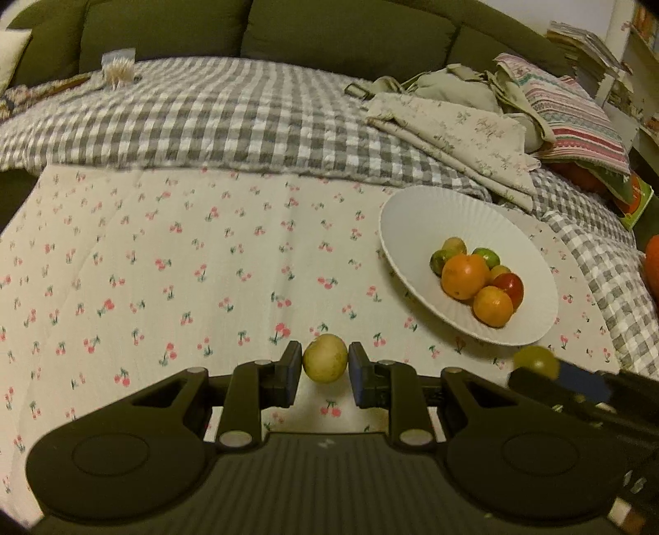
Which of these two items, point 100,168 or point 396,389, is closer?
point 396,389

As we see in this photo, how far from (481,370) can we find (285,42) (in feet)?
2.802

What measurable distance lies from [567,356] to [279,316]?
0.308 meters

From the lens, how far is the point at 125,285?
0.228 m

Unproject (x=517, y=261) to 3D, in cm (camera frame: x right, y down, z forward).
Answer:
(22.3, -1.8, 30.8)

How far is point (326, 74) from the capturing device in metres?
0.658

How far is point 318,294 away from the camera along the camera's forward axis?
0.259m

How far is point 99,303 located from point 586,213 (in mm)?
796

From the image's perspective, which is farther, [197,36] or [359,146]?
[197,36]

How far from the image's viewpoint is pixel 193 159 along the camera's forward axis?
13.38 inches

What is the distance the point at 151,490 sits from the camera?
39 millimetres

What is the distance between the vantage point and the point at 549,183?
46.1 cm

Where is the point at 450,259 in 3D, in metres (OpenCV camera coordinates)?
(0.111, -0.016, 0.259)

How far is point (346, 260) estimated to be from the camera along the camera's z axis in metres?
0.293

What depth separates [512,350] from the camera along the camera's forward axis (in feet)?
0.828

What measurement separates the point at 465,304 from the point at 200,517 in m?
0.272

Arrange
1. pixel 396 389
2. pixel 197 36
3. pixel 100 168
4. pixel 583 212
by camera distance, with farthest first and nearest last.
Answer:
1. pixel 197 36
2. pixel 583 212
3. pixel 100 168
4. pixel 396 389

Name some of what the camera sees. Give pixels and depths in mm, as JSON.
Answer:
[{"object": "yellow fruit", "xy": [324, 358], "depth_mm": 146}]
